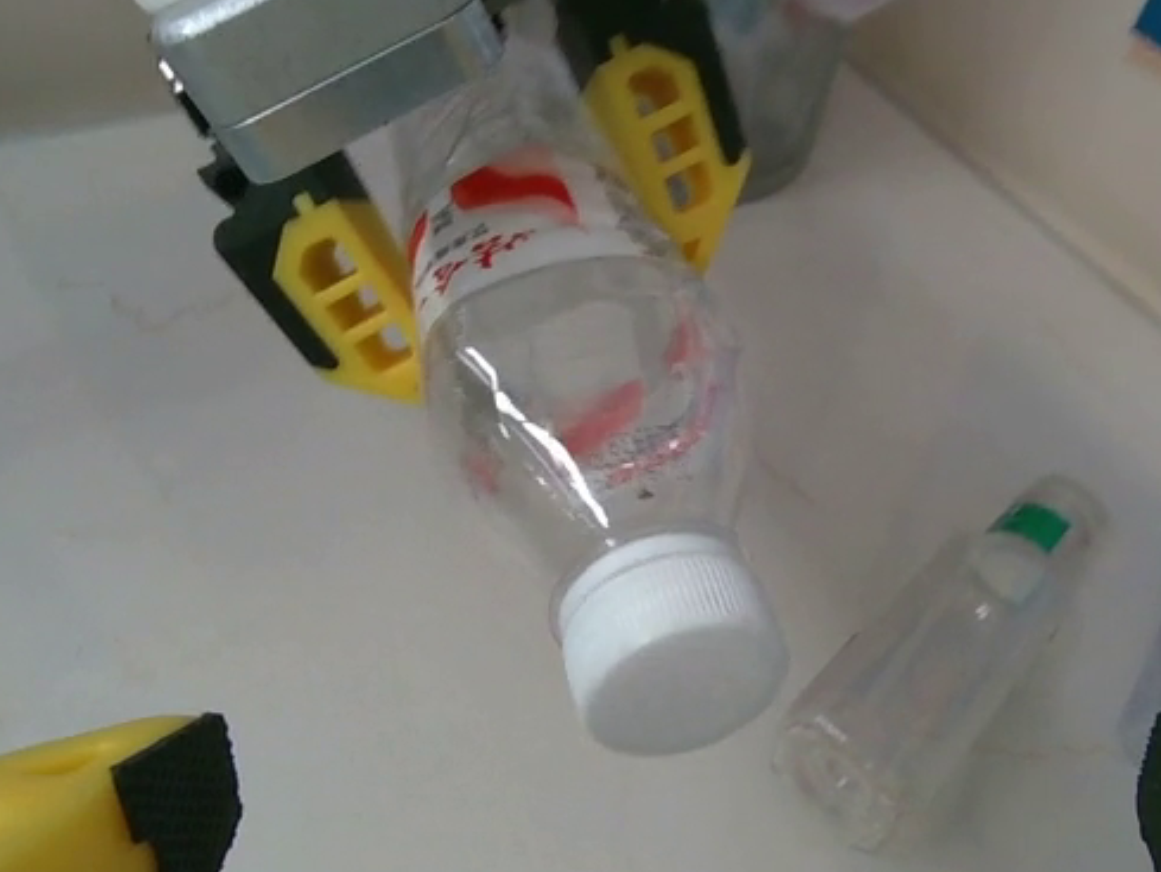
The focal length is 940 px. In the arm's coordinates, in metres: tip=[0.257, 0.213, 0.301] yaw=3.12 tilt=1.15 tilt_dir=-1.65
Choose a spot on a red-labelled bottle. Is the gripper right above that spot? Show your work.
Red-labelled bottle: pixel (599, 421)
Going straight down, the gripper lands: below the image
Error right in the image ≈ -0.012 m
Error up in the image ≈ 0.060 m
Image right, in the arm's axes = (cos(yaw), sin(yaw)) = (cos(3.12), sin(3.12)) = (-1.000, 0.022)
Image up, in the arm's axes = (-sin(yaw), cos(yaw)) = (-0.022, -1.000)
Move = error right · image right + error up · image up = -0.012 · (-1.000, 0.022) + 0.060 · (-0.022, -1.000) = (0.011, -0.060) m
Goal = tip + move = (0.257, 0.213) + (0.011, -0.060) = (0.268, 0.153) m
Distance to move = √(0.011² + (-0.060)²) = 0.061 m
Lined up (within 0.02 m)? 0.061 ≥ 0.02, so no
